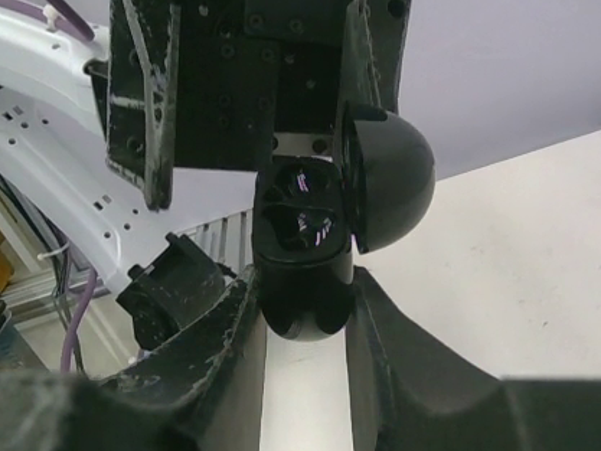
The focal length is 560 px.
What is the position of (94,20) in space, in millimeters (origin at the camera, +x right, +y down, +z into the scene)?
(-249, -247, 673)

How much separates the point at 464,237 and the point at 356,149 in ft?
1.748

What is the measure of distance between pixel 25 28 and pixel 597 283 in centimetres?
50.9

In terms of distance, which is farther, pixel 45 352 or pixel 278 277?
pixel 45 352

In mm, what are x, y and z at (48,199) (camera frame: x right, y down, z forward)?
(-213, -22, 476)

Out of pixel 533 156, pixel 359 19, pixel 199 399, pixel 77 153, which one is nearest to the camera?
pixel 199 399

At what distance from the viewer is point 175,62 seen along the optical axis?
16.0cm

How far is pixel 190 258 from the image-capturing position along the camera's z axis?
508 millimetres

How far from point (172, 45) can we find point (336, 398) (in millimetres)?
397

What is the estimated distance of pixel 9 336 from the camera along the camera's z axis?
79.2 centimetres

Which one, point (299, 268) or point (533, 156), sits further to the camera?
point (533, 156)

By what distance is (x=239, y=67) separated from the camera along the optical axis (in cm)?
20.4

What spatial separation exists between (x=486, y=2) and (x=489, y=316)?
416mm

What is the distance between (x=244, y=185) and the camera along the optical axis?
0.817 m

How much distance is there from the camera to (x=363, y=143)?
11.6cm

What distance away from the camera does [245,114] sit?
0.208 meters

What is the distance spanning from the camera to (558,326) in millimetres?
480

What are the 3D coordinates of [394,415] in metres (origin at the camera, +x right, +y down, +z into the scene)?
(0.011, 0.023, 0.067)

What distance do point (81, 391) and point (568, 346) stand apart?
0.492 m

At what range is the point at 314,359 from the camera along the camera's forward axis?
0.543m

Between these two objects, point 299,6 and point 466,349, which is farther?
point 466,349

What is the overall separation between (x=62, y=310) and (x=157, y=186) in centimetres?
74.4

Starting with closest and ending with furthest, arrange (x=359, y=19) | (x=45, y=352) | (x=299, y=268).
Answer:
(x=299, y=268) → (x=359, y=19) → (x=45, y=352)
